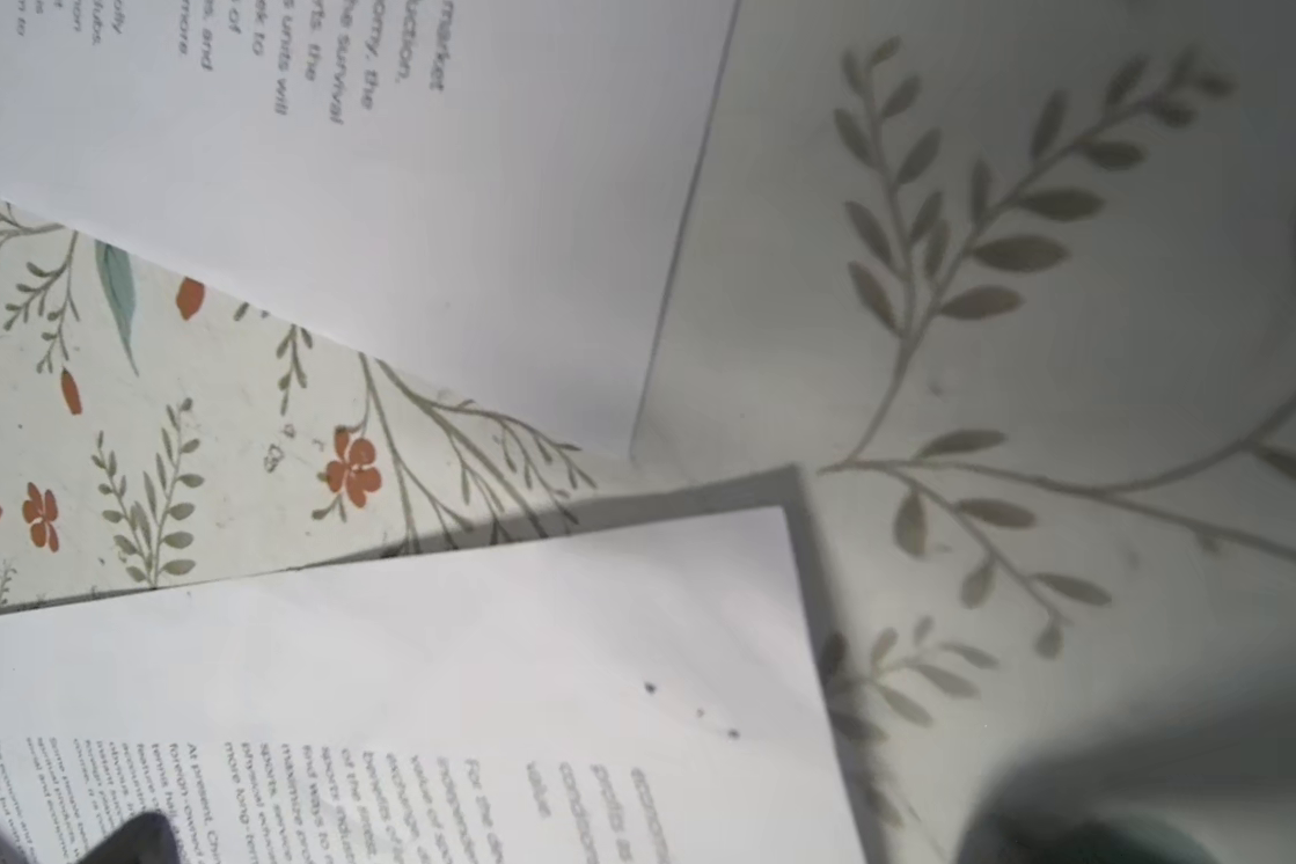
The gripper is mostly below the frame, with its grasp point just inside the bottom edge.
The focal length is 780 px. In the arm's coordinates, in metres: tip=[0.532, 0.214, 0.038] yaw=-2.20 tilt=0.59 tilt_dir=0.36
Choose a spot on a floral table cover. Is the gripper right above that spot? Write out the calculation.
Floral table cover: pixel (1208, 121)
Spot straight below the gripper: (647, 753)
Gap right in the image ≈ 0.058 m
Gap up in the image ≈ 0.078 m
Image right, in the arm's axes = (cos(yaw), sin(yaw)) = (cos(-2.20), sin(-2.20)) = (-0.589, -0.808)
Image up, in the arm's axes = (-sin(yaw), cos(yaw)) = (0.808, -0.589)
Move = gap right × image right + gap up × image up = 0.058 × (-0.589, -0.808) + 0.078 × (0.808, -0.589) = (0.029, -0.093) m
New position = tip + move = (0.532, 0.214) + (0.029, -0.093) = (0.561, 0.121) m
Length of the move = √(0.029² + (-0.093)²) = 0.097 m
Lined up (within 0.02 m)? 0.097 ≥ 0.02, so no
